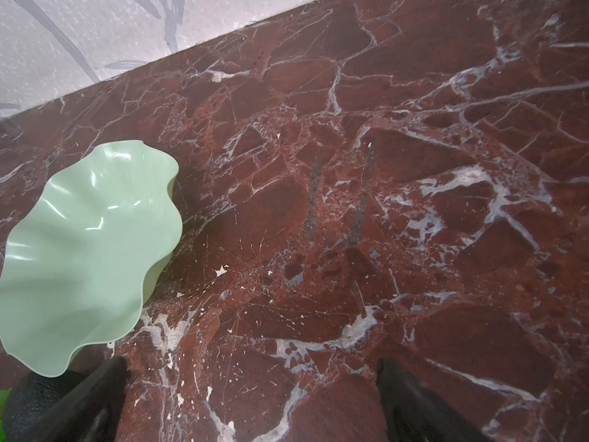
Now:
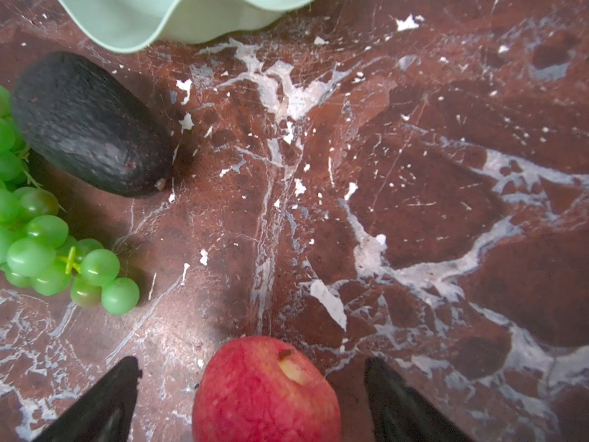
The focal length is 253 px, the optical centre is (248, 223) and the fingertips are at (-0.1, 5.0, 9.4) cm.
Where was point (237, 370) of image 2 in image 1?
out of view
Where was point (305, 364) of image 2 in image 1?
out of view
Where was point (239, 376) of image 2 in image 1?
out of view
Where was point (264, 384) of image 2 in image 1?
out of view
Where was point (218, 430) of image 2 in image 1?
out of view
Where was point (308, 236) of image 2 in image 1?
[189, 437]
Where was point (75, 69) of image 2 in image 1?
[35, 387]
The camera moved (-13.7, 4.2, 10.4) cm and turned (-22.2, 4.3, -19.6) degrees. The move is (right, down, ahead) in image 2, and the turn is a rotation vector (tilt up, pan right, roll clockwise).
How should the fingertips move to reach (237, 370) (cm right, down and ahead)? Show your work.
In image 1: out of view, so can't triangulate
Depth by eye ≈ 9.6 cm
Right of the camera ≈ -0.4 cm
Down from the camera ≈ 5.2 cm
Offset = (right, down, depth) − fingertips = (-0.4, 5.2, 9.6) − (-0.1, 5.0, 9.4) = (-0.3, 0.2, 0.2) cm
Is that point where the fingertips would close? yes
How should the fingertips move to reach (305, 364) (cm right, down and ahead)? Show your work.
In image 1: out of view, so can't triangulate
Depth by eye ≈ 11.2 cm
Right of the camera ≈ 2.5 cm
Down from the camera ≈ 5.8 cm
Offset = (right, down, depth) − fingertips = (2.5, 5.8, 11.2) − (-0.1, 5.0, 9.4) = (2.6, 0.8, 1.8) cm
Is that point where the fingertips would close? maybe
